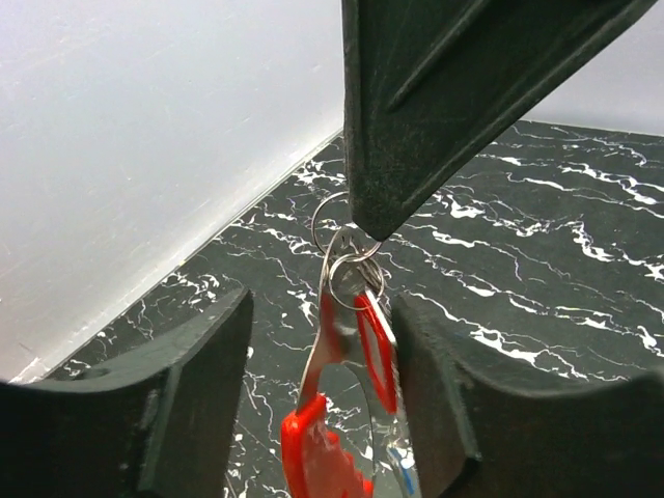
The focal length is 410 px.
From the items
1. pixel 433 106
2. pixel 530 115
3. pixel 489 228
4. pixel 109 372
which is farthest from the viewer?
pixel 530 115

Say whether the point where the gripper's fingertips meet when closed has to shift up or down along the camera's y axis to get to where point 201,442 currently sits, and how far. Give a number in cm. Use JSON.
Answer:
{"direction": "down", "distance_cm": 2.5}

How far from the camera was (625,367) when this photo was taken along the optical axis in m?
0.326

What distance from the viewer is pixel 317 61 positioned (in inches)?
27.13

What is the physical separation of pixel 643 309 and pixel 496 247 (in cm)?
14.4

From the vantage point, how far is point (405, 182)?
0.106 metres

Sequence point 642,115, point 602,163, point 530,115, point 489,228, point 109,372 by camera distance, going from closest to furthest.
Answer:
1. point 109,372
2. point 489,228
3. point 602,163
4. point 642,115
5. point 530,115

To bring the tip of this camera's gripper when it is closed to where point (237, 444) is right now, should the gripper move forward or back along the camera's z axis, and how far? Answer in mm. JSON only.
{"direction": "forward", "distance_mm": 207}

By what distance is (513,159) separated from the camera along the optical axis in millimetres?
562

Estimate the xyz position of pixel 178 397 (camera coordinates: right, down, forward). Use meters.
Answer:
(-0.028, 0.028, 0.078)

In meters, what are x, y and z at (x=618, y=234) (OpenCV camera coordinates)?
(0.311, -0.018, 0.424)

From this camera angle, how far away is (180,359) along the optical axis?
0.083 metres

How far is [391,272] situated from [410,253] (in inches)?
1.39

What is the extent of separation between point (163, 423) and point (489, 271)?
0.414 meters

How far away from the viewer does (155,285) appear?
546 mm

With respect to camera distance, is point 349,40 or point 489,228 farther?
point 489,228

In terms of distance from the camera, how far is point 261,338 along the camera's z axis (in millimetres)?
437

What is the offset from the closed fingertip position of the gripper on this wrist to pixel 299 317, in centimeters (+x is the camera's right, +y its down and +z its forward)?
(-2.6, 5.3, 29.7)

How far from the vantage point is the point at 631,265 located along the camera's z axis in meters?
0.395

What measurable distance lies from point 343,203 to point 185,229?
23.1 cm

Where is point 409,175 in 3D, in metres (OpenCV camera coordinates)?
(0.022, -0.020, 0.105)

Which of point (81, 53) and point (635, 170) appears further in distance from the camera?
point (635, 170)

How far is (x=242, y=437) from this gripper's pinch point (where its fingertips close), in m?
0.267

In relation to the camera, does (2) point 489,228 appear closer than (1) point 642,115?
Yes

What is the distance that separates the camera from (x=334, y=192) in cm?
60.6

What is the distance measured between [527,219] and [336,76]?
17.23 inches

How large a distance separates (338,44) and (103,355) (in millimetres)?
611
